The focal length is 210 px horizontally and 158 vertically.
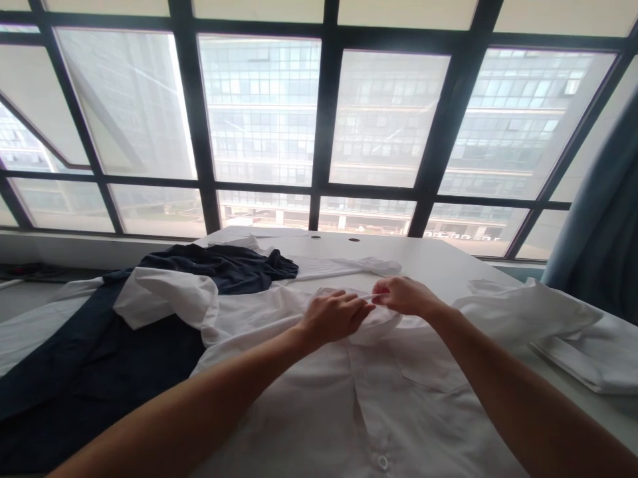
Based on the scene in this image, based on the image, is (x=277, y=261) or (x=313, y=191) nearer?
(x=277, y=261)

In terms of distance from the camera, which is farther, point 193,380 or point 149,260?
point 149,260

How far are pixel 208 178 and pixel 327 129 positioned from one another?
3.134ft

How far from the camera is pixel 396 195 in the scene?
1.53 meters

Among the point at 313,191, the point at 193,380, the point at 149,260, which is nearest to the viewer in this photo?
the point at 193,380

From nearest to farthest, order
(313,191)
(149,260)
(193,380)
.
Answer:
(193,380)
(149,260)
(313,191)

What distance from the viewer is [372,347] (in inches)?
14.17

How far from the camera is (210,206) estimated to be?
1717 mm

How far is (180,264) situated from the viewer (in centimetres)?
62.3

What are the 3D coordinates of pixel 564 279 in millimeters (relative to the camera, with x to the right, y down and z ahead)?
(1827, 395, 1551)

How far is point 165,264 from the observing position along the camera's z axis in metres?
0.63

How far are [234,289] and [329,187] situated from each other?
122.0 cm

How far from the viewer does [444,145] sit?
1.40m

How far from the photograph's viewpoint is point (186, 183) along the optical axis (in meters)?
1.59

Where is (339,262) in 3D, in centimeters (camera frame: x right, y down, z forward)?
(7.2, 10.7, 73.8)

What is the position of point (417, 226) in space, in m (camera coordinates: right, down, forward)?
(0.772, -0.132, 1.651)

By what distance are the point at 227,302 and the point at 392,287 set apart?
0.36 metres

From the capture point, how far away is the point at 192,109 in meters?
1.35

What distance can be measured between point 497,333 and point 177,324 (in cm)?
60.4

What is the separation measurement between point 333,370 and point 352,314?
11.1cm

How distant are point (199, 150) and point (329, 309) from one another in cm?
171.2

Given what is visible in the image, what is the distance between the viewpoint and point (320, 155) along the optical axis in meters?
1.45
